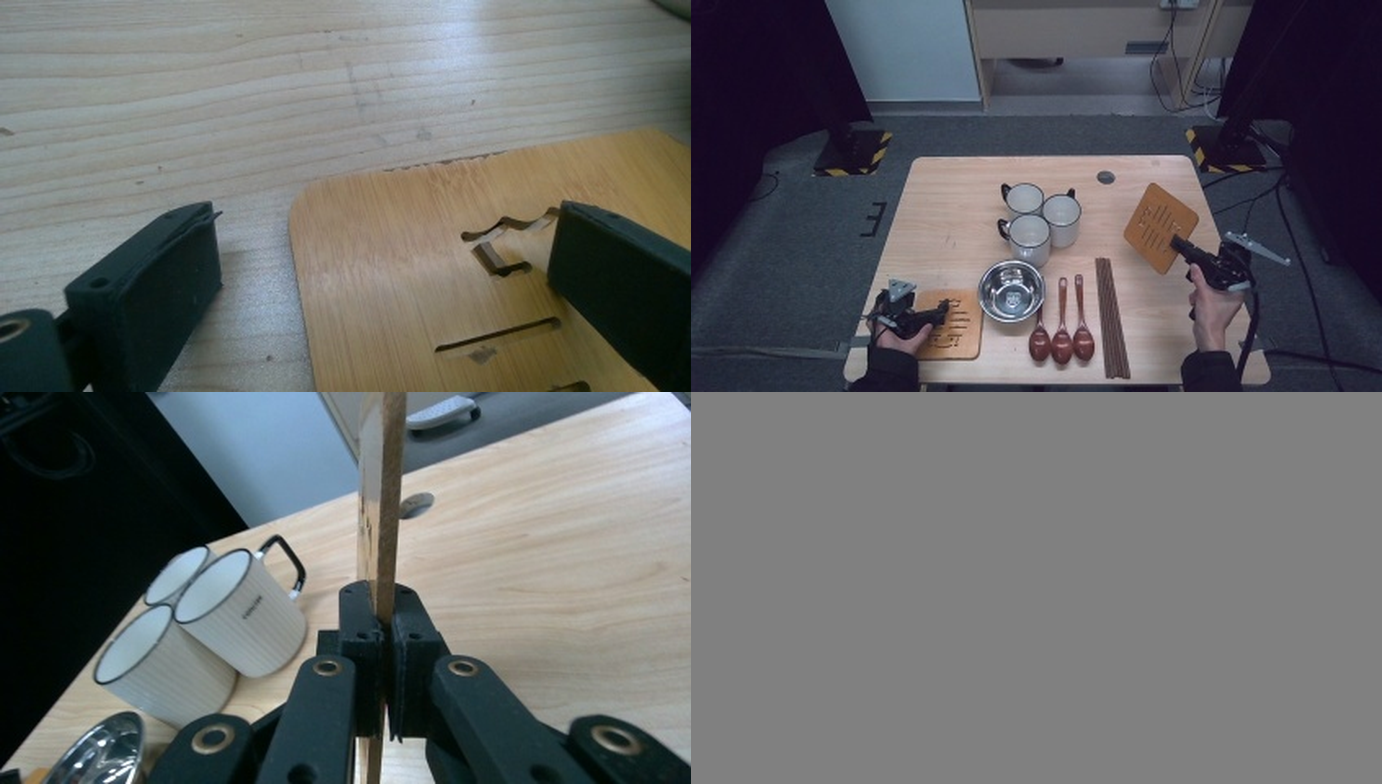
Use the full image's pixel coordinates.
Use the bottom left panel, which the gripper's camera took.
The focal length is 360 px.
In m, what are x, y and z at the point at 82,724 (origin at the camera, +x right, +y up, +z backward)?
(-0.340, -0.177, -0.455)

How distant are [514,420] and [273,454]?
1111mm

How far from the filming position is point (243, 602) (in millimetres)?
288

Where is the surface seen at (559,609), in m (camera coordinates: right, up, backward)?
(0.146, -0.015, -0.239)

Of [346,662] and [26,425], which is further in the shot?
[26,425]

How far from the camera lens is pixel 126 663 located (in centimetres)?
33.5

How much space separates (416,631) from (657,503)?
28.4 cm

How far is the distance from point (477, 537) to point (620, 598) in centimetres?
12.8

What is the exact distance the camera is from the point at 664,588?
0.703ft

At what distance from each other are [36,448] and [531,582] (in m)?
1.697

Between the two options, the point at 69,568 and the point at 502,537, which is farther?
the point at 69,568

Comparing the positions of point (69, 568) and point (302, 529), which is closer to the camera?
point (302, 529)

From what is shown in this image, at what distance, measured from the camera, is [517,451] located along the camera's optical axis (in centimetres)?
38.8

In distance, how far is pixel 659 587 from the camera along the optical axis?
21.6 centimetres

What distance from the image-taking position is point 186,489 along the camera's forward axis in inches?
61.83

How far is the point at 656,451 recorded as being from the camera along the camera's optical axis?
0.953ft

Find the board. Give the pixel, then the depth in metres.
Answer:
[382, 490], 0.076 metres

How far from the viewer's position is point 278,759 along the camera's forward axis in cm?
5.0
